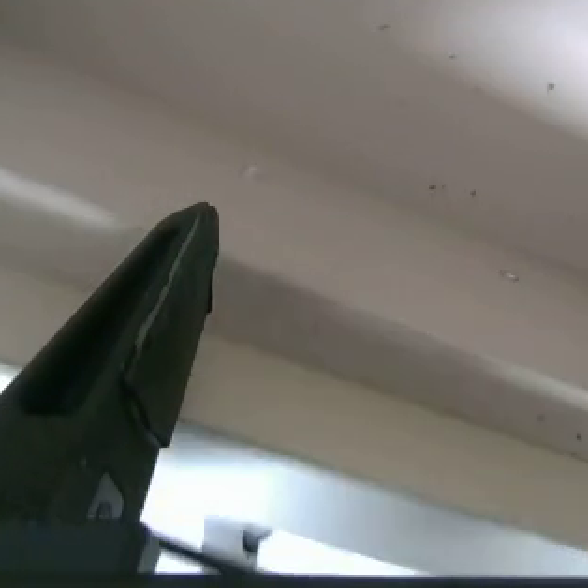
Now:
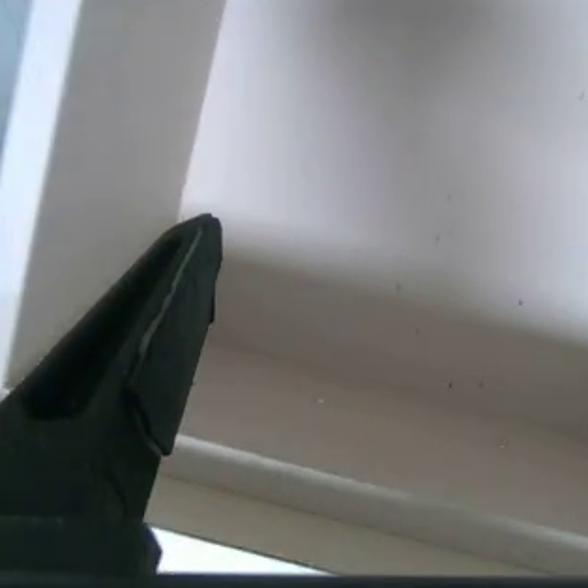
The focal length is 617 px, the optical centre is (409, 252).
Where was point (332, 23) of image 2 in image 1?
out of view
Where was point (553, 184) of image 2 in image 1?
[583, 20]
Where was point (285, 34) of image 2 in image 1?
out of view
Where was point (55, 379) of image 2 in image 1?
on the gripper
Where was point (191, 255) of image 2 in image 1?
on the gripper
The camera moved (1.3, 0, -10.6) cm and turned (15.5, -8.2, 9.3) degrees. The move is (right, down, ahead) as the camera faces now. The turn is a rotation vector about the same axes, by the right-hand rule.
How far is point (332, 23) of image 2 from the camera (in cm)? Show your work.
Match in image 1: out of view, so can't triangulate
Depth by eye: about 36.6 cm
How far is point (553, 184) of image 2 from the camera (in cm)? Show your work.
Match in image 1: (583, 20)
Lens distortion: small
With the camera's turn undone = (583, 20) rotated by (-15.5, 8.2, -9.3) degrees = (641, 159)
Parallax in x = 641 - 553 = 88 px
Pixels from centre = 641 - 409 = 232 px
Depth = (focal length * move right - pixels from centre * move ahead) / parallax = (617 * 1.3 - 232 * (-10.6)) / 88 = (802.1 - (-2459.2)) / 88 = 3261.3 / 88 = 37.1 cm
